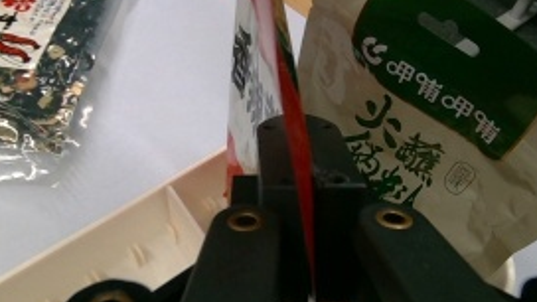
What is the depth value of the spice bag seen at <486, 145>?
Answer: 15.5 centimeters.
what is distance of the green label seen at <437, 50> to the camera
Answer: 15.3 centimeters.
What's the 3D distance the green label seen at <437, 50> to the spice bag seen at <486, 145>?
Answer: 3.9 centimeters.
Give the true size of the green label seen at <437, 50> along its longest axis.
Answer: 7.2 centimeters.
